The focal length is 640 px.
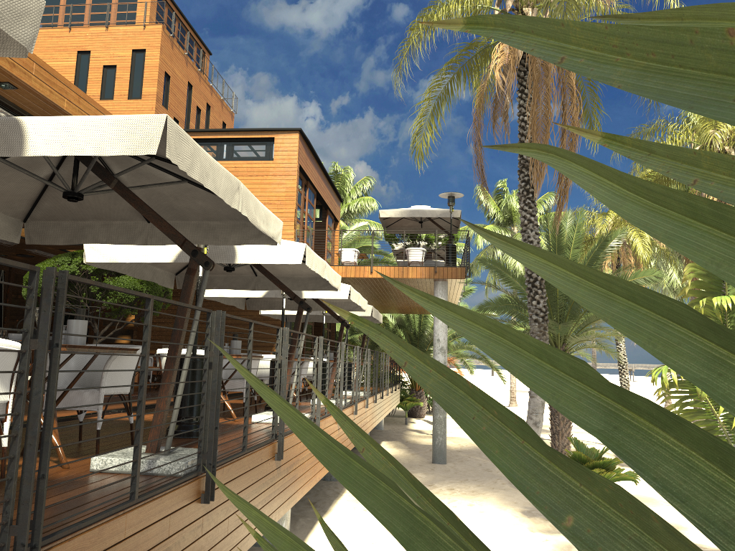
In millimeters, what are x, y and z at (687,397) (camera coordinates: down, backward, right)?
(1425, -6779, 3406)

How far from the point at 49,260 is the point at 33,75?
6635 millimetres

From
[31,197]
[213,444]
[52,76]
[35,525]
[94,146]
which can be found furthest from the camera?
[52,76]

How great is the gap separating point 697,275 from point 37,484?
6676mm

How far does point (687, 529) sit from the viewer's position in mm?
10323

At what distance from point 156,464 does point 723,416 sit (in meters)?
5.82

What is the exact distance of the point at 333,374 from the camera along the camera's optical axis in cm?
1073

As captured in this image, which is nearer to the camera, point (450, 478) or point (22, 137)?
point (22, 137)

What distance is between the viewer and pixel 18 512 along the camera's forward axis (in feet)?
7.17

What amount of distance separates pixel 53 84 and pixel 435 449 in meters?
13.4

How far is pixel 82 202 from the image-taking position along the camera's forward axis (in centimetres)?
536

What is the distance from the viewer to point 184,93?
99.2 feet

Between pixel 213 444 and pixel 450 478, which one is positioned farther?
pixel 450 478

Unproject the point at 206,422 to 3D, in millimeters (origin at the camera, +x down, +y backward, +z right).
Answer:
(986, -3930, -995)

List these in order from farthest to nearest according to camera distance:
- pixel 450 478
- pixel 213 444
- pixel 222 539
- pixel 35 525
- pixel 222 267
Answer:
1. pixel 450 478
2. pixel 222 267
3. pixel 222 539
4. pixel 213 444
5. pixel 35 525

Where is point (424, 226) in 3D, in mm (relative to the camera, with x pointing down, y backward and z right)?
(-1207, -20757, 1861)

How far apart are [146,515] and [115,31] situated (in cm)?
2919

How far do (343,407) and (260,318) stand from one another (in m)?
7.68

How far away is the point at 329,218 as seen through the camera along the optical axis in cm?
2335

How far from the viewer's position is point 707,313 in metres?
6.64

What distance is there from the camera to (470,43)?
15.5m

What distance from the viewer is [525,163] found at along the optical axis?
13743mm
